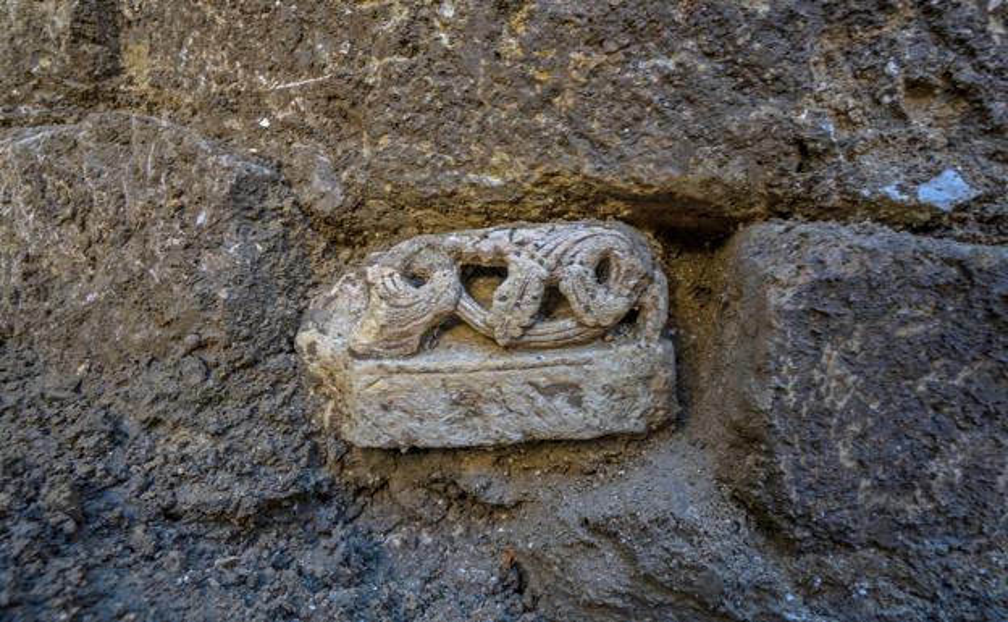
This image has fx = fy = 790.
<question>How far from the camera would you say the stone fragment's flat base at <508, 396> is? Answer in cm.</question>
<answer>Looks like 53.4 centimeters.</answer>
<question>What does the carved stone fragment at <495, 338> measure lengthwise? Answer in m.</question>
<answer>Approximately 0.245 meters.</answer>
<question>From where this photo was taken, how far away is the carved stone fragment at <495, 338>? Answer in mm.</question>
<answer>Close to 531 millimeters.</answer>
